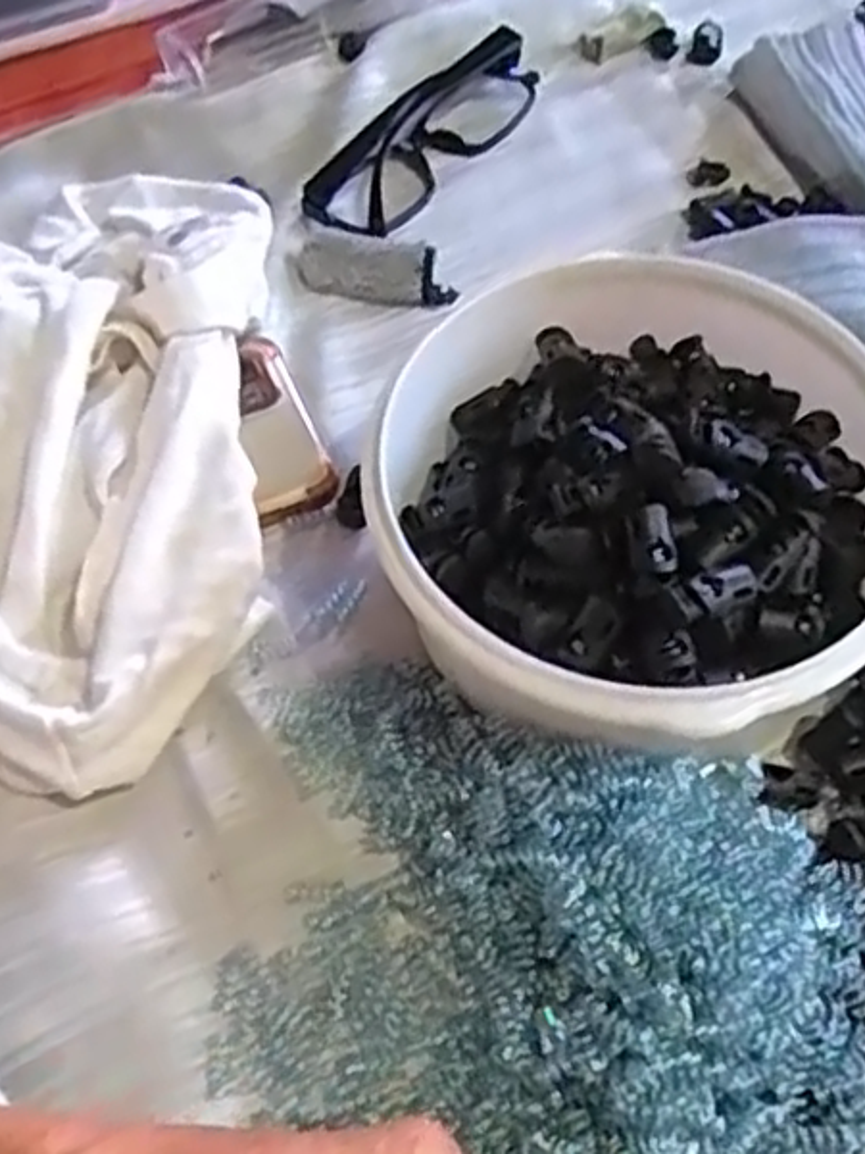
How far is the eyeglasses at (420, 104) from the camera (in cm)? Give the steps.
Edges: (309, 219), (522, 35)
Actual size ~ 12.0 cm
Size in the image = sqrt((522 - 309)**2 + (219 - 35)**2) = 281 px
Focal length ~ 1160 px
Distance from the camera = focal length * actual size / size in the image = 1160 * 12.0 / 281 = 49.5 cm
